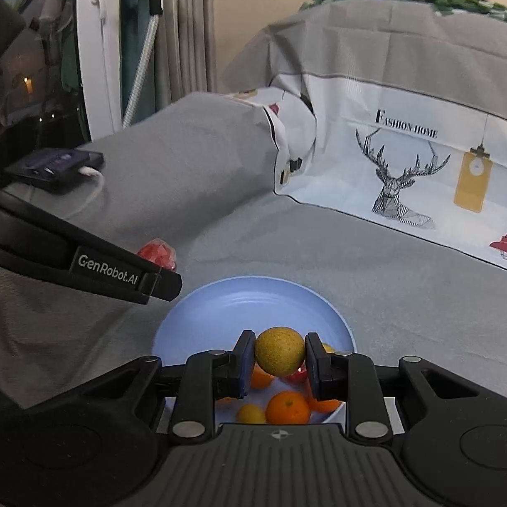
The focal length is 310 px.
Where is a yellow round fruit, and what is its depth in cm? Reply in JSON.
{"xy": [280, 347], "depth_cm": 12.2}
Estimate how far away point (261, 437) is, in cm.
5.6
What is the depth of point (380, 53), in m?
0.491
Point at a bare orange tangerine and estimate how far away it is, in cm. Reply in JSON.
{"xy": [287, 407], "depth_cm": 23.7}
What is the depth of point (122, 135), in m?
0.350
